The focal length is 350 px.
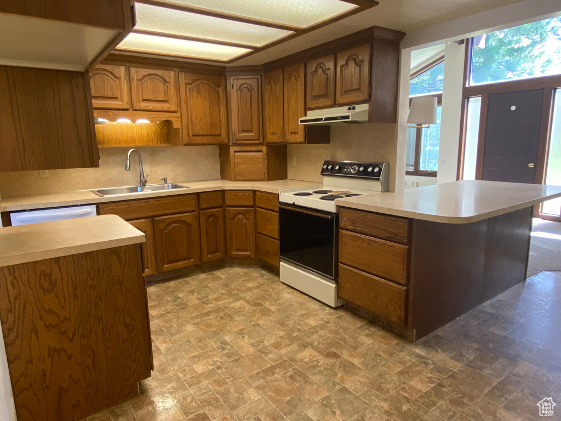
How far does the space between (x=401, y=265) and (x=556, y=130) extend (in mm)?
5102

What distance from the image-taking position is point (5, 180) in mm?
3123

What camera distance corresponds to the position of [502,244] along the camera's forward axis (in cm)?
295

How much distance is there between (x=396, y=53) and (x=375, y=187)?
1.14 m

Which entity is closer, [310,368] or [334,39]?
[310,368]

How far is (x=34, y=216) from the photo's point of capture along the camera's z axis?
278 cm

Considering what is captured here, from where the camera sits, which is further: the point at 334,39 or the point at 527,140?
the point at 527,140

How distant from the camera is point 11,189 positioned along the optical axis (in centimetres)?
316

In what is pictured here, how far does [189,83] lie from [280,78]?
0.95m

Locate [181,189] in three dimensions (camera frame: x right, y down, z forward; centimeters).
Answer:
(-97, -21, 347)

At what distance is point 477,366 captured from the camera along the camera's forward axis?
2.07 metres

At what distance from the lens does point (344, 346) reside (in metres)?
2.33

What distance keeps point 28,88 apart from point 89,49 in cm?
33

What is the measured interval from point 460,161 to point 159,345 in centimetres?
637

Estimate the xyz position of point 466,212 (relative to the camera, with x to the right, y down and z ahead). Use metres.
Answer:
(1.05, 0.01, 1.99)

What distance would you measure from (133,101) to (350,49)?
2.07 meters

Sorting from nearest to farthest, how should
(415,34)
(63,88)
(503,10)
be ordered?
1. (63,88)
2. (503,10)
3. (415,34)

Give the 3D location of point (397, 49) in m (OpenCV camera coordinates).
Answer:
(0.98, -1.35, 2.96)

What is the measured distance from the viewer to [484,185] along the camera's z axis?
315cm

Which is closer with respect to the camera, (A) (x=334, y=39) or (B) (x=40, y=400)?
(B) (x=40, y=400)

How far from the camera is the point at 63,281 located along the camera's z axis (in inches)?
62.8

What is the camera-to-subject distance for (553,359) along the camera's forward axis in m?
2.12

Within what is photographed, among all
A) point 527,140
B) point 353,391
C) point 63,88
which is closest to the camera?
point 63,88
